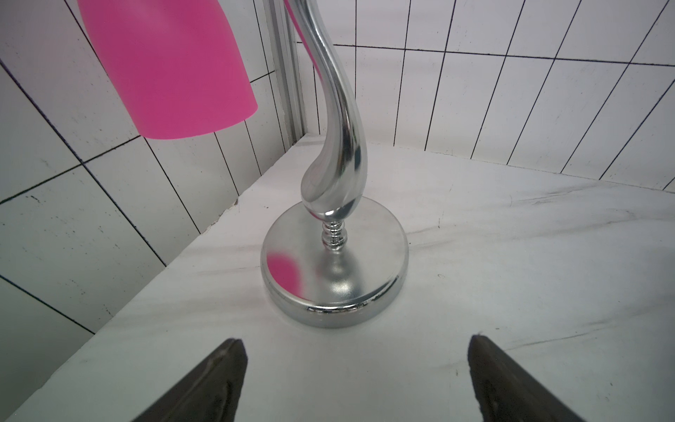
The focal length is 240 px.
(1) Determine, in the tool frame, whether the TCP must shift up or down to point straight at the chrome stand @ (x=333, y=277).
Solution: Down.
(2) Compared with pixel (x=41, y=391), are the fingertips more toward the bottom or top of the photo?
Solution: Top.
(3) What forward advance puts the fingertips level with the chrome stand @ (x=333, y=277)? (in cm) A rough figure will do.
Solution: About 10 cm.
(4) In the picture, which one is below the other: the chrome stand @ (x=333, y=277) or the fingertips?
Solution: The fingertips.
